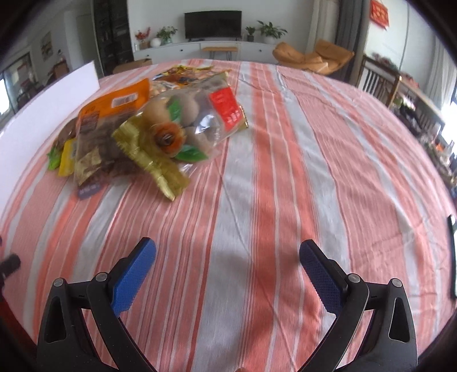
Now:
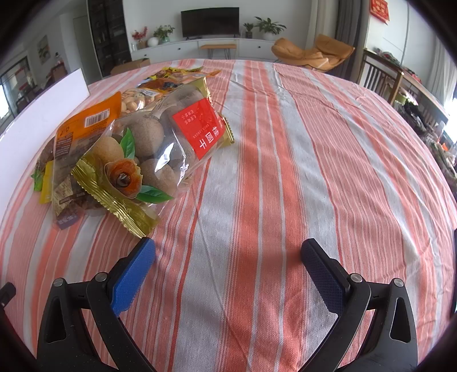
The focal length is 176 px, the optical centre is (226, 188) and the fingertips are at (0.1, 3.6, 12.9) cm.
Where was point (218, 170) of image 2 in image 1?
[236, 147]
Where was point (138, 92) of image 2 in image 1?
[159, 83]
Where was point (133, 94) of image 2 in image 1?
[154, 84]
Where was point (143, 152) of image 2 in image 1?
[184, 120]
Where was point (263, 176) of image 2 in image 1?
[274, 153]
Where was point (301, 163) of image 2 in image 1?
[304, 146]
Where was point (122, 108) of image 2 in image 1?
[150, 93]
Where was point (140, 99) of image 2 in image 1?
[161, 88]
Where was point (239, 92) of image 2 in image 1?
[247, 89]
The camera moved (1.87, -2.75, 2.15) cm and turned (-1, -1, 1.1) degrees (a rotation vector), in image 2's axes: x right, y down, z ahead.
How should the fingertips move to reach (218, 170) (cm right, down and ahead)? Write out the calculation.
Same point in image 1: (236, 147)
Lens distortion: small
Without the rotation = (236, 147) rotated by (1, 1, -1.1) degrees = (238, 143)
Parallax in y = 143 - 170 = -27 px
Pixels from centre = 143 - 188 = -45 px
Depth = (focal length · move down - pixels from centre · move ahead) / parallax = (176 · (-2.75) - (-45) · 2.15) / (-27) = (-484 - (-96.75)) / (-27) = -387.25 / (-27) = 14.3 cm
Right of the camera = (x - centre x) · depth / focal length = (218 - 226) · 14.3 / 176 = -0.7 cm
Down from the camera = (y - centre y) · depth / focal length = (170 - 188) · 14.3 / 176 = -1.5 cm
From the fingertips = (right, down, depth) - fingertips = (-0.7, -1.5, 14.3) - (0.1, 3.6, 12.9) = (-0.8, -5.1, 1.4) cm
Is that point where the fingertips would close? no
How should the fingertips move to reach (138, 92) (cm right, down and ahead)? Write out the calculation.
Same point in image 1: (159, 83)
Lens distortion: too large to triangulate
Estimated depth ≈ 18.2 cm
Right of the camera ≈ -11.3 cm
Down from the camera ≈ -12.3 cm
From the fingertips = (right, down, depth) - fingertips = (-11.3, -12.3, 18.2) - (0.1, 3.6, 12.9) = (-11.4, -15.9, 5.3) cm
Is that point where the fingertips would close? no
